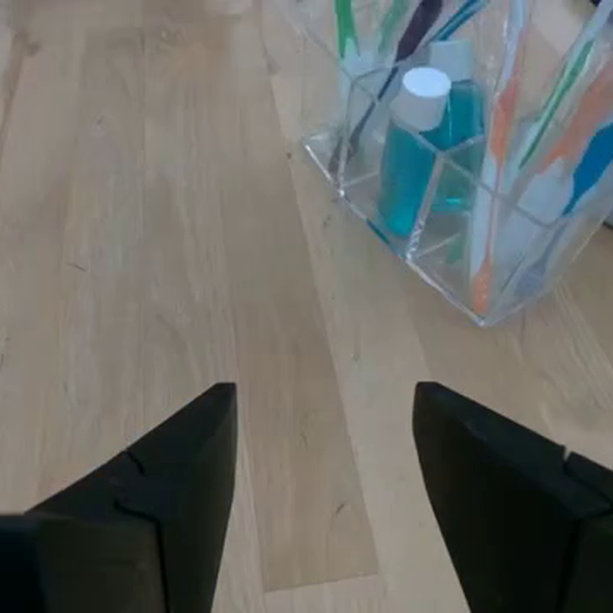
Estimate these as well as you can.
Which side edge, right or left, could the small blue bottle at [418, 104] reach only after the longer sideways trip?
left

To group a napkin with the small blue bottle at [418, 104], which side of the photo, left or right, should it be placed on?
right

